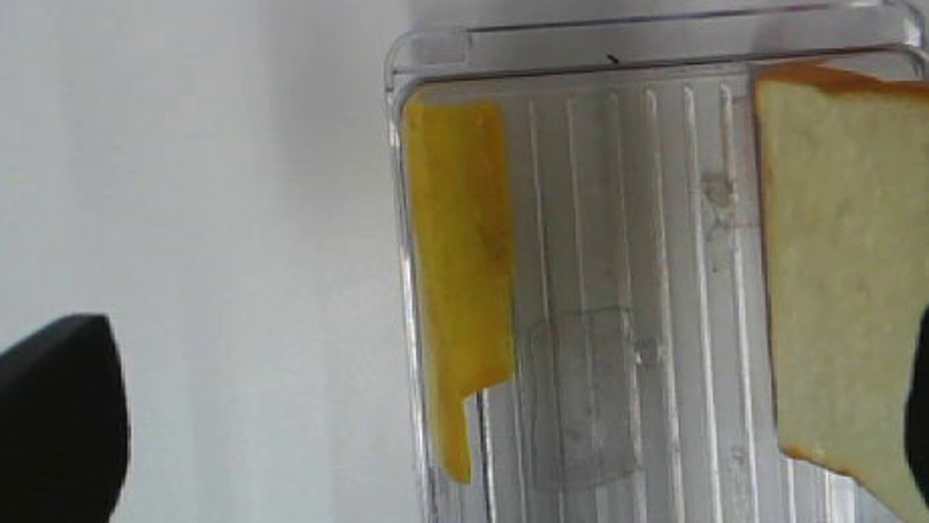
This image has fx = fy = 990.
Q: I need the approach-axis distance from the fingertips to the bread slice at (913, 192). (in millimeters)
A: 96
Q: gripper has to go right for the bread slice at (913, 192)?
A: Yes
